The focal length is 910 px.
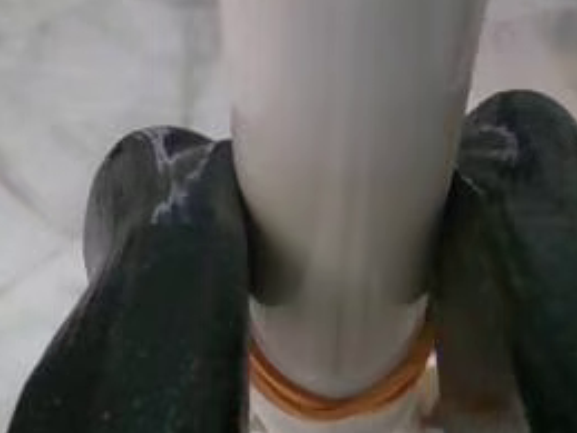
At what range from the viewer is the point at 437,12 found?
6.6cm

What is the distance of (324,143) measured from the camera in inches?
2.95

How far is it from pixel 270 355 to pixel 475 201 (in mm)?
32

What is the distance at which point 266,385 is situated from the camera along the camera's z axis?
10.9cm

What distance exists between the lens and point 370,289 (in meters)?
0.093

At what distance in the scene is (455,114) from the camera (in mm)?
78

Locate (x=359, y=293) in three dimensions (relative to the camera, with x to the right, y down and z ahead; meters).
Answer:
(0.007, 0.007, 0.093)

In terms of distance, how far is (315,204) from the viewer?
0.081 meters

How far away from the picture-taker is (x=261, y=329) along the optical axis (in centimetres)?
10.0

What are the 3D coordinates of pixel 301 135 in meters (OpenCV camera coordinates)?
(0.001, -0.007, 0.075)

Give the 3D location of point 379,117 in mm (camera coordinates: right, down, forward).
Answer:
(7, -8, 73)

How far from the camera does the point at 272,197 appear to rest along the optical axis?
3.24 inches

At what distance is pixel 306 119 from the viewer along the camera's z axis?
0.074 meters
